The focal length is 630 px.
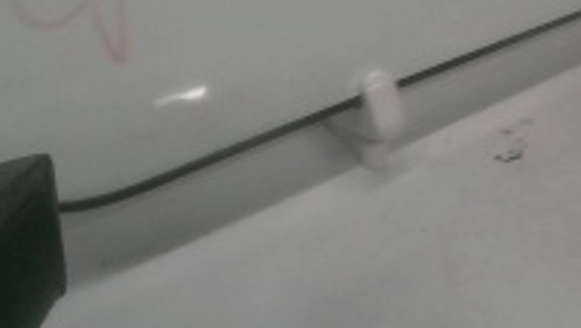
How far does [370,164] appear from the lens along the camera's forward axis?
221 millimetres

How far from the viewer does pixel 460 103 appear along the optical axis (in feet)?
0.83

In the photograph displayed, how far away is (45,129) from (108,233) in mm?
44

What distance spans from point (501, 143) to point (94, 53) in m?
0.15

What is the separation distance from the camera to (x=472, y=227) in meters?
0.21

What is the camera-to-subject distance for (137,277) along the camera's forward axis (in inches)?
7.17

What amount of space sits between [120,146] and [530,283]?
0.428ft

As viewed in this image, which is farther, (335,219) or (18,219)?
(335,219)

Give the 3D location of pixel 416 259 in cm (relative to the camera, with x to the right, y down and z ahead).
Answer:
(3.9, 3.0, 19.8)

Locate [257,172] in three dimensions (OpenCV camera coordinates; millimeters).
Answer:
(-11, 3, 214)

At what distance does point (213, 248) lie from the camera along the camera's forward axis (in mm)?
192

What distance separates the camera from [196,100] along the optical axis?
178mm

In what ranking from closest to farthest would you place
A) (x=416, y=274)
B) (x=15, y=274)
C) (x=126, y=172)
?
(x=15, y=274) < (x=126, y=172) < (x=416, y=274)

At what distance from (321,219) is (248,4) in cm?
7.2

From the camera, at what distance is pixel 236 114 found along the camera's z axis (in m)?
0.18

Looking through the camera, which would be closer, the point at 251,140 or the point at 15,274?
the point at 15,274

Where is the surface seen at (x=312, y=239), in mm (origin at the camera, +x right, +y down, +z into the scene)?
(7, 23, 199)

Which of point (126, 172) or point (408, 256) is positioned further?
point (408, 256)

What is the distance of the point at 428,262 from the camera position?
198mm

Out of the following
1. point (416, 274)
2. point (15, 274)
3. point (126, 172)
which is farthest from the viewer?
point (416, 274)

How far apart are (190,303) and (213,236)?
2.4 centimetres

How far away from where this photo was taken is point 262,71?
18.7cm
